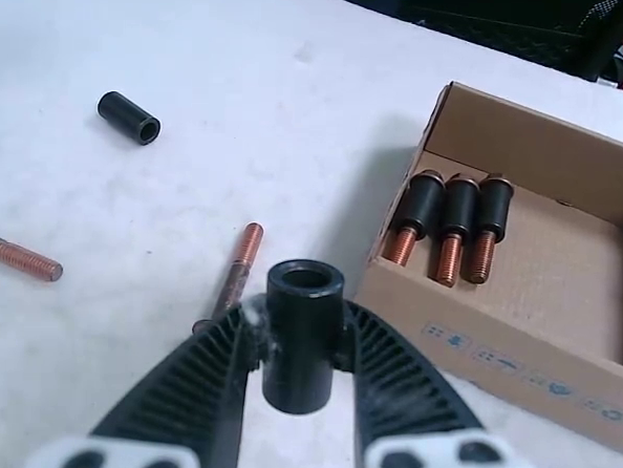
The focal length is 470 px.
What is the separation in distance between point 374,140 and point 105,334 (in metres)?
0.184

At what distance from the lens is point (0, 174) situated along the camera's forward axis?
0.248 metres

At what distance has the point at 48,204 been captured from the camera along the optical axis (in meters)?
0.240

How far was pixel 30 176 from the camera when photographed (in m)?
0.249

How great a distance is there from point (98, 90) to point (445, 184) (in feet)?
0.707

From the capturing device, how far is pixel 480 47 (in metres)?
0.368

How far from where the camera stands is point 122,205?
244 mm

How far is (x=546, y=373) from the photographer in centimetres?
17.7

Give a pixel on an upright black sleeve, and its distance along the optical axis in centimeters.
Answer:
(304, 342), 12.0 centimeters

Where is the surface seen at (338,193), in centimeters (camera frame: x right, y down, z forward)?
(1.5, -2.2, 26.3)

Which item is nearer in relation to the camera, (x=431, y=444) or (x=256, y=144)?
(x=431, y=444)

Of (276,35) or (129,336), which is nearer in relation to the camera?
(129,336)

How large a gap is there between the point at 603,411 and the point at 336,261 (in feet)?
0.414

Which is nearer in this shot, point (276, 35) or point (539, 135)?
point (539, 135)

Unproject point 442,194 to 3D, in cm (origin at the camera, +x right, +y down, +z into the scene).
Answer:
(6.9, -2.1, 24.9)

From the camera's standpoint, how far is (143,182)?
254mm

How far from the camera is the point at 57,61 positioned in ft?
1.010

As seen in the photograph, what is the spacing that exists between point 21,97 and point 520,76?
1.103 ft
